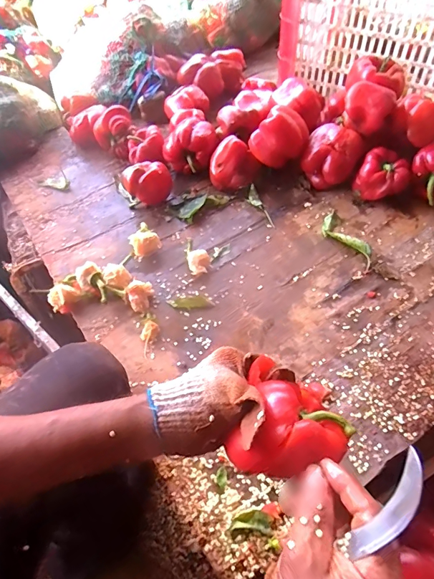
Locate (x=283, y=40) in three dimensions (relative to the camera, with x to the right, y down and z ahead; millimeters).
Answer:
(148, -556, 889)

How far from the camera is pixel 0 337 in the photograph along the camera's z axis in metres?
0.847

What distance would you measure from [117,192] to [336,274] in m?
0.460

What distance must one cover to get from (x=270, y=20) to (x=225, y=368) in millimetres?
1133

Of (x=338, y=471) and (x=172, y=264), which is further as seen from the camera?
(x=172, y=264)

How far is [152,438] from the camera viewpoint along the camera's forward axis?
0.333 metres

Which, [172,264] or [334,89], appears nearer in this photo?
[172,264]

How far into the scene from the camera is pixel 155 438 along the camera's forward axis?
0.333m

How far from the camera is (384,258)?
669 mm

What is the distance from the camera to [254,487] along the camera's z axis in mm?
474

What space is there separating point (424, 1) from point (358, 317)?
58.9cm

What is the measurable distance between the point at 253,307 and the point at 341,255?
0.608 ft

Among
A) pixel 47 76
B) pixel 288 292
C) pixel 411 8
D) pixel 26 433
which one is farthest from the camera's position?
pixel 47 76

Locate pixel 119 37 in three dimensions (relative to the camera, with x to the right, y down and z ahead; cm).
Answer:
(-24.6, -63.9, 100.9)

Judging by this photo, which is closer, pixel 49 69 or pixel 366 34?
pixel 366 34

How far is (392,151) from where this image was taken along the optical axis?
28.20 inches

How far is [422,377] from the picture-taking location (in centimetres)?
54.3

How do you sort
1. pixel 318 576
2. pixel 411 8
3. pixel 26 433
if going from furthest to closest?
1. pixel 411 8
2. pixel 26 433
3. pixel 318 576

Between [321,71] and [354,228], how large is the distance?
41.2 centimetres

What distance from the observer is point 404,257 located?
2.189 feet

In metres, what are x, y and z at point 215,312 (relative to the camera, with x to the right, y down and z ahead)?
(-0.002, 0.036, 0.621)

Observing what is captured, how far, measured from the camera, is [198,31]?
1.065 metres

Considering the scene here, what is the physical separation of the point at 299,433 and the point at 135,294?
37.6 centimetres
